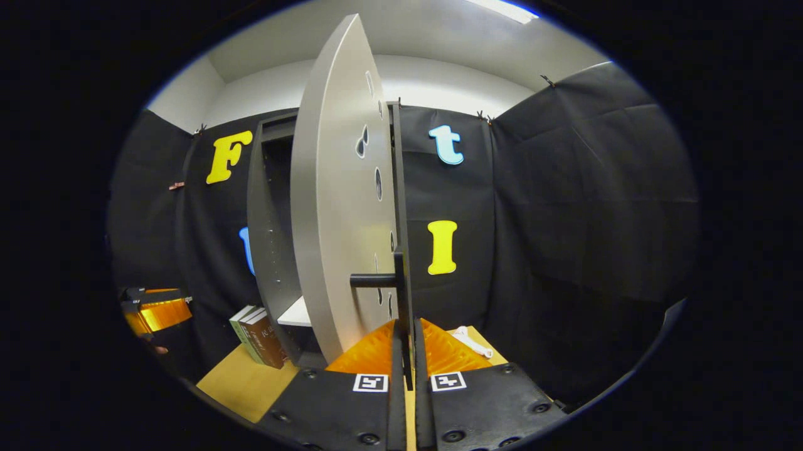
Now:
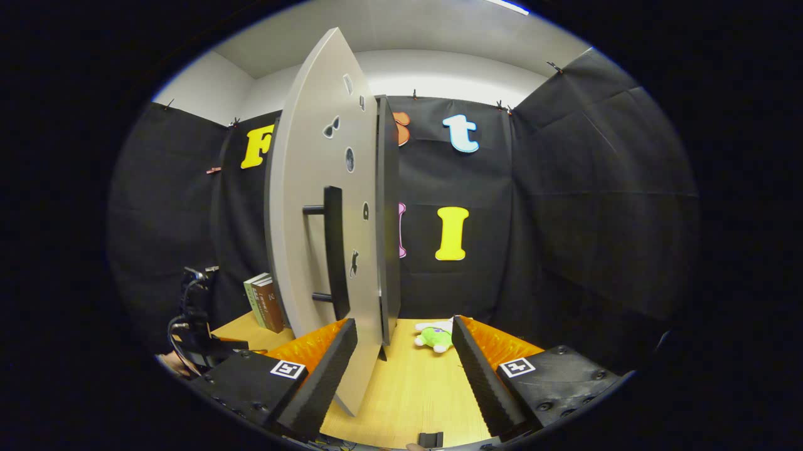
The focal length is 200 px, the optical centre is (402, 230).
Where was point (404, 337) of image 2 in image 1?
hidden
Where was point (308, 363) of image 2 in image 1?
on the gripper
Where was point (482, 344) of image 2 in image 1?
on the gripper
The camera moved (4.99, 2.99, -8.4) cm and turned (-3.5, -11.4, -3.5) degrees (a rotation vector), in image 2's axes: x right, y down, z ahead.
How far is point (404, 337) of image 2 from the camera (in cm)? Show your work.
In image 1: hidden, so can't triangulate
Depth by eye ≈ 67.1 cm
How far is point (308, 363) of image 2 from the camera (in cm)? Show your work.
In image 1: it moves with the camera, so can't triangulate
Depth by eye ≈ 7.8 cm
